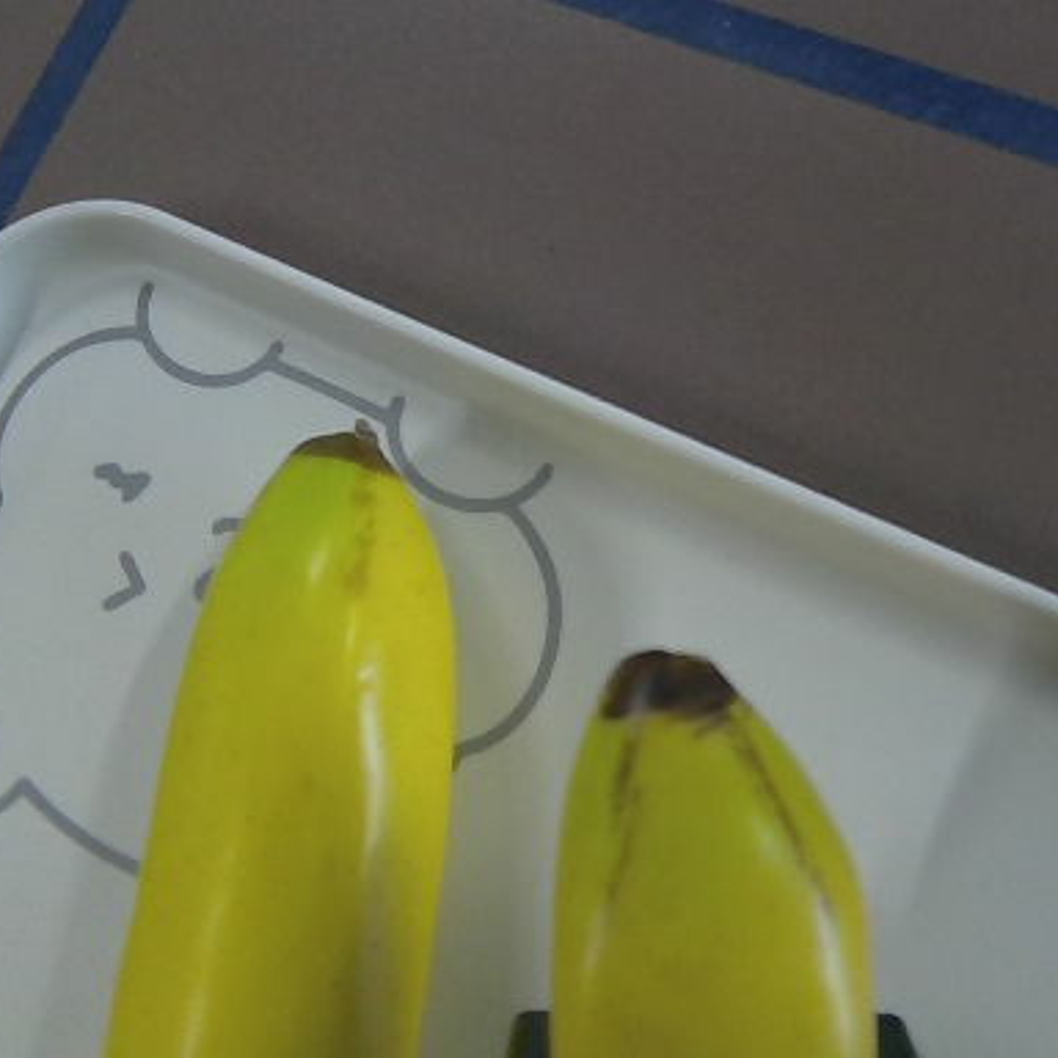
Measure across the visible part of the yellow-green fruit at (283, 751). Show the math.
Actual span ≈ 3.9 cm
Edge pixels: (170, 732), (450, 779)
Span in pixels = √((450 − 170)² + (779 − 732)²) = 284 px
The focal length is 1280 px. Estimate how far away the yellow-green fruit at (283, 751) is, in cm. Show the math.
Distance = focal length × actual span ÷ span in pixels = 1280 × 3.9 ÷ 284 = 17.6 cm
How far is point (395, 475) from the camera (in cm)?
19.6
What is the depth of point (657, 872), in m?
0.12
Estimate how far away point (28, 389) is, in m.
0.23
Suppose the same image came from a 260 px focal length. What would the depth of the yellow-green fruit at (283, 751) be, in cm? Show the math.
Distance = focal length × actual span ÷ span in pixels = 260 × 3.9 ÷ 284 = 3.6 cm
